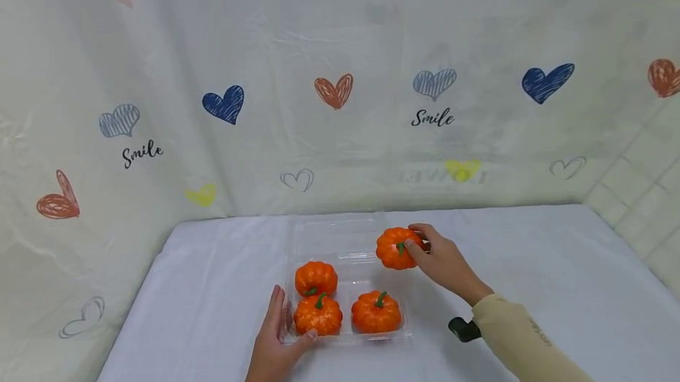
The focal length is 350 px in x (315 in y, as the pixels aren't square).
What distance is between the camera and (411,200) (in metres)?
0.895

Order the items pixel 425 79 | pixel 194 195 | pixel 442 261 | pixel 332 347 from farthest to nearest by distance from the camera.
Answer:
pixel 194 195 → pixel 425 79 → pixel 332 347 → pixel 442 261

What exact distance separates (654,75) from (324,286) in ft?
2.401

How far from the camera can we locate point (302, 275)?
0.634 meters

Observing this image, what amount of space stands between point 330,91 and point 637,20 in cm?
52.7

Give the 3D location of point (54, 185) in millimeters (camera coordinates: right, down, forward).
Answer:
(-376, -7, 442)

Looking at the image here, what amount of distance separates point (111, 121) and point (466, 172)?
74.0 cm

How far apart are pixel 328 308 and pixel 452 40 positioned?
56.2 cm

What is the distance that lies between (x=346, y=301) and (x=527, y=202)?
1.810ft

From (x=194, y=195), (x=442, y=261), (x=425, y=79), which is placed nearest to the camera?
(x=442, y=261)

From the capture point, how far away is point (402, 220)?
0.826 meters

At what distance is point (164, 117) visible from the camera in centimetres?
63.7

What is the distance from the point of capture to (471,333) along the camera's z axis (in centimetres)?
51.5

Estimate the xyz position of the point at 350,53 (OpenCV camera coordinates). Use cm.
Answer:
(1.8, -27.9, 62.2)

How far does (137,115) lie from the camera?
60.7cm

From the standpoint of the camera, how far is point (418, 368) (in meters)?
0.575

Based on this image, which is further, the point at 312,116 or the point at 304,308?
the point at 312,116

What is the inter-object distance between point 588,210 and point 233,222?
2.770 feet

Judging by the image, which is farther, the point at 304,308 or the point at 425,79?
the point at 425,79

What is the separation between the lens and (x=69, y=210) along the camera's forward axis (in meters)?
0.474

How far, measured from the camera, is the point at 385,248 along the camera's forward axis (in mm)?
613

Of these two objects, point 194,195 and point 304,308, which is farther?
point 194,195

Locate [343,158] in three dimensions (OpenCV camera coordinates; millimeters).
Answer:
(7, -83, 802)
